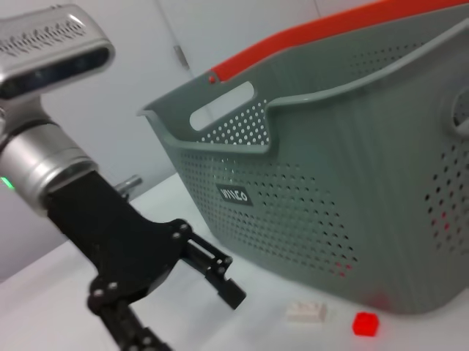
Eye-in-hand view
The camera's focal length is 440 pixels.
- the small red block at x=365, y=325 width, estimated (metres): 0.019
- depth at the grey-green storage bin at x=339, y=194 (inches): 12.2
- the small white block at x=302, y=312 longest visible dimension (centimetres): 3.8
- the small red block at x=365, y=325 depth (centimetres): 34.7
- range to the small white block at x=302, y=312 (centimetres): 40.0
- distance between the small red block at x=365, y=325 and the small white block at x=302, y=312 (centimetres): 6.7
